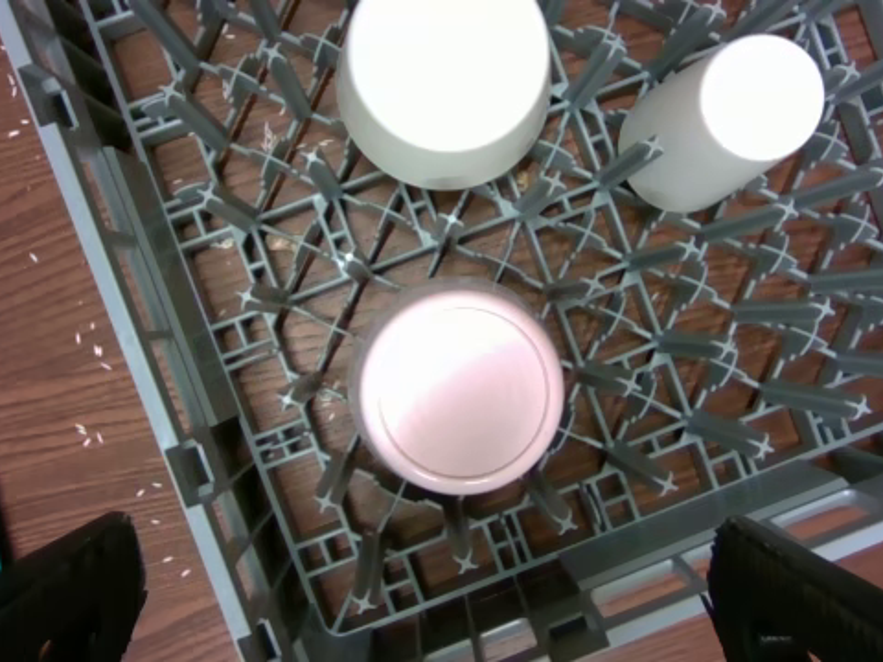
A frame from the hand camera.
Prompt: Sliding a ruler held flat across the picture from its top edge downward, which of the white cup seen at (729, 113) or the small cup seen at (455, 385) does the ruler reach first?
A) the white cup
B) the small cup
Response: A) the white cup

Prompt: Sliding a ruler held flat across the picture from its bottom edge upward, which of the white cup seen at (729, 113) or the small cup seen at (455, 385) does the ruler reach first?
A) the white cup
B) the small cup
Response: B) the small cup

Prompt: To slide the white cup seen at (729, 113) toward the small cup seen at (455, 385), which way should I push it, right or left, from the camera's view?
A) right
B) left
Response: B) left

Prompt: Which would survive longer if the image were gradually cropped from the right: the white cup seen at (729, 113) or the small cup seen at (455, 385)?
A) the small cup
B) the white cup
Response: A) the small cup

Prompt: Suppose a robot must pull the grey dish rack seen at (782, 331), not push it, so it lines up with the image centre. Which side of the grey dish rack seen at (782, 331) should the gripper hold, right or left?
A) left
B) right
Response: A) left

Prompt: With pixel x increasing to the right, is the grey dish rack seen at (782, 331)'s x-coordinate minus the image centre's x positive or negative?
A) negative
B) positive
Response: B) positive

